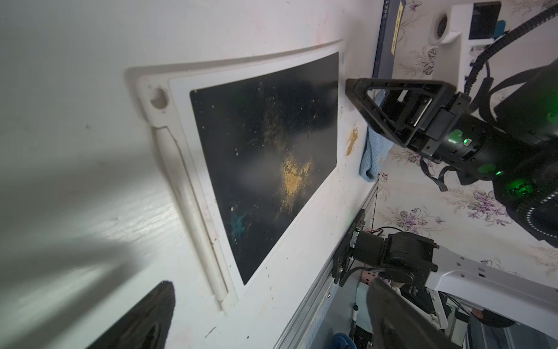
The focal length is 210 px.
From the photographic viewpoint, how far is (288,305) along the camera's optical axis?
26.7 cm

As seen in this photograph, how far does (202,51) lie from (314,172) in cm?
18.0

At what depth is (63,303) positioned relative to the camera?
79 mm

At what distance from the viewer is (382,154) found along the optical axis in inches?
18.64

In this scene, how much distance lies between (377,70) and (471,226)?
547 mm

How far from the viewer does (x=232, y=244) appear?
15.5cm

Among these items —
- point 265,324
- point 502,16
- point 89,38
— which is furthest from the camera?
point 502,16

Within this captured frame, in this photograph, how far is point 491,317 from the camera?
360 mm

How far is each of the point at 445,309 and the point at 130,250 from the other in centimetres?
94.8

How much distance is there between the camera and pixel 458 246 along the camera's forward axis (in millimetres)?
666

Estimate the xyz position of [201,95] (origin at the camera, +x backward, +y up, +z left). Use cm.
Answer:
(-11.0, 4.0, 4.2)

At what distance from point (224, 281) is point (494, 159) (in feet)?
1.014

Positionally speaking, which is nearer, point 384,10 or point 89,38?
point 89,38

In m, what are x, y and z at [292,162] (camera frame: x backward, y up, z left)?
(-0.207, 0.012, -0.013)

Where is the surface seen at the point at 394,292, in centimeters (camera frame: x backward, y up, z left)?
(-8.5, -4.4, -4.6)

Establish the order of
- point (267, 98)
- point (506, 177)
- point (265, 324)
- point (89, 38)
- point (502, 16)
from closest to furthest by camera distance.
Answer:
point (89, 38)
point (267, 98)
point (265, 324)
point (506, 177)
point (502, 16)

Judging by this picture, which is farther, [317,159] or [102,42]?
[317,159]

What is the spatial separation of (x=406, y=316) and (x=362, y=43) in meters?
0.353

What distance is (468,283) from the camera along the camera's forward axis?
1.167 feet

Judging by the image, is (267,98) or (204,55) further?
(267,98)

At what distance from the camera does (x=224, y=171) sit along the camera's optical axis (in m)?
0.134

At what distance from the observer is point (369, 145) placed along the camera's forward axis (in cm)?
45.5

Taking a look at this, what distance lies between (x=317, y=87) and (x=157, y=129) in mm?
173
